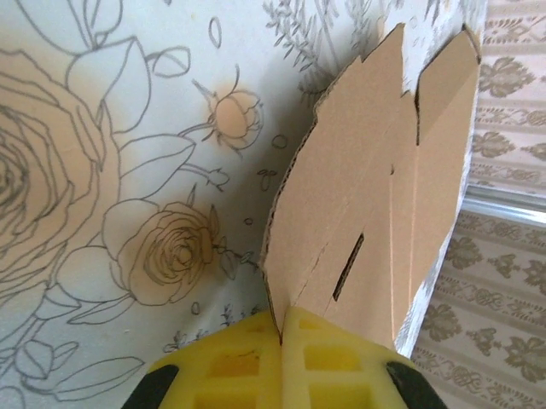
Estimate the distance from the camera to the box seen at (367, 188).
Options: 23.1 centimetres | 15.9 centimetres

15.9 centimetres

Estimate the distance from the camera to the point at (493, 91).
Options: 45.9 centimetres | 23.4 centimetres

45.9 centimetres

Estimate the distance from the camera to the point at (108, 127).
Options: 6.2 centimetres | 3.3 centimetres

6.2 centimetres

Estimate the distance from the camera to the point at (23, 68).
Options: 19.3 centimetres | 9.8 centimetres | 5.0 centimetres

5.0 centimetres

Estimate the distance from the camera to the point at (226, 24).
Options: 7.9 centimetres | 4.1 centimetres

7.9 centimetres

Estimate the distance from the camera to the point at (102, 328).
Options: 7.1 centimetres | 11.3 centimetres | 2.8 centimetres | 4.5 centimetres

7.1 centimetres

